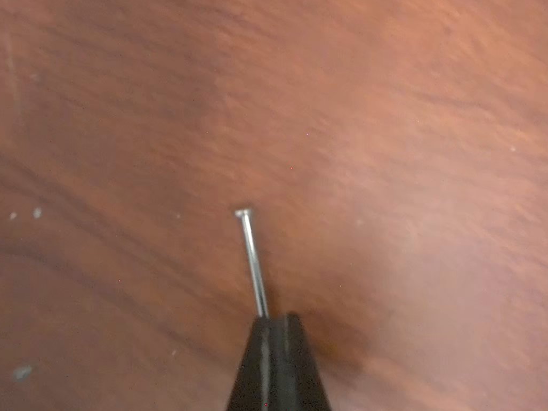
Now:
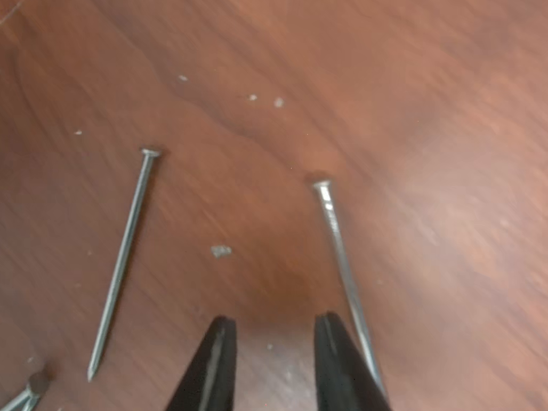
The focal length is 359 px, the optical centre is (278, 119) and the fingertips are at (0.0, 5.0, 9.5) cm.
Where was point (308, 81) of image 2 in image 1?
[57, 185]
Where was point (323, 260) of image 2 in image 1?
[118, 351]
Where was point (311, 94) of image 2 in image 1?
[63, 195]
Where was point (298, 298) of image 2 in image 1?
[104, 395]
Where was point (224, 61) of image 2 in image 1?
out of view
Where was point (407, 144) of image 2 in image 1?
[159, 213]
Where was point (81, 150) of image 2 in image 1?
out of view
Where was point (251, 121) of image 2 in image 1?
[18, 239]
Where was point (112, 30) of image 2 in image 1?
out of view
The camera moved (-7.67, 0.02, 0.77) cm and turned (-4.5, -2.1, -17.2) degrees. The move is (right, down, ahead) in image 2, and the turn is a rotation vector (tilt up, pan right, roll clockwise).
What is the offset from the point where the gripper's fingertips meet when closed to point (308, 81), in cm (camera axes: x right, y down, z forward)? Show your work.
In image 1: (57, 185)
Lens distortion: small
Without the rotation = (57, 185) rotated by (4.5, 2.1, 17.2) degrees = (70, 91)
Disparity in x = 70 - 308 = -238 px
Pixels from centre = 70 - 278 = -208 px
Depth = (focal length * move right - pixels from centre * move ahead) / disparity = (359 * (-7.67) - (-208) * 0.77) / (-238) = (-2753.53 - (-160.16)) / (-238) = -2593.37 / (-238) = 10.9 cm
Right of the camera = (x - centre x) * depth / focal length = (308 - 278) * 10.9 / 359 = 0.9 cm
Down from the camera = (y - centre y) * depth / focal length = (81 - 119) * 10.9 / 359 = -1.2 cm
Offset = (right, down, depth) - fingertips = (0.9, -1.2, 10.9) - (0.0, 5.0, 9.5) = (0.9, -6.2, 1.4) cm
Would the fingertips close on that exact spot? no
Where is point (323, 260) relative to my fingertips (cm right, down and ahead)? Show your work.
In image 1: (118, 351)
Lens distortion: small
Without the rotation = (118, 351) rotated by (4.5, 2.1, 17.2) degrees = (86, 258)
Disparity in x = 86 - 323 = -237 px
Pixels from centre = 86 - 278 = -192 px
Depth = (focal length * move right - pixels from centre * move ahead) / disparity = (359 * (-7.67) - (-192) * 0.77) / (-237) = (-2753.53 - (-147.84)) / (-237) = -2605.69 / (-237) = 11.0 cm
Right of the camera ≈ 1.4 cm
Down from the camera ≈ 4.0 cm
Offset = (right, down, depth) - fingertips = (1.4, 4.0, 11.0) - (0.0, 5.0, 9.5) = (1.4, -1.0, 1.5) cm
Would the fingertips close on that exact spot? no
